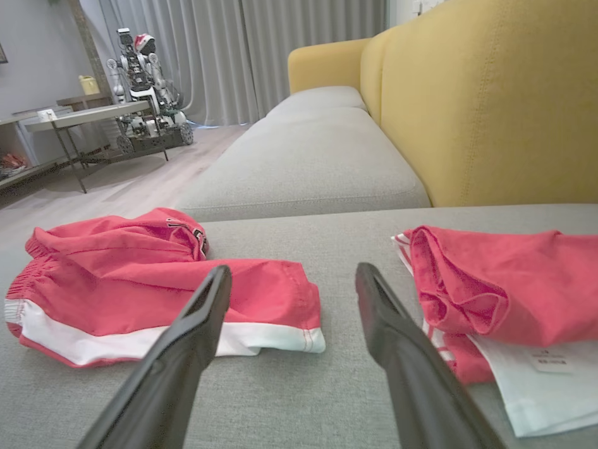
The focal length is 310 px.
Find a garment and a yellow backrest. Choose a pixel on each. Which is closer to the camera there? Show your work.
Garment: at (100, 291), depth ≈ 28.5 cm
Yellow backrest: at (530, 76), depth ≈ 43.2 cm
Compare the depths: 28.5 < 43.2
Closer to the camera: garment
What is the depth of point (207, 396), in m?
0.21
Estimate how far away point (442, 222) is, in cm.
39.6
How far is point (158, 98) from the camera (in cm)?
277.4
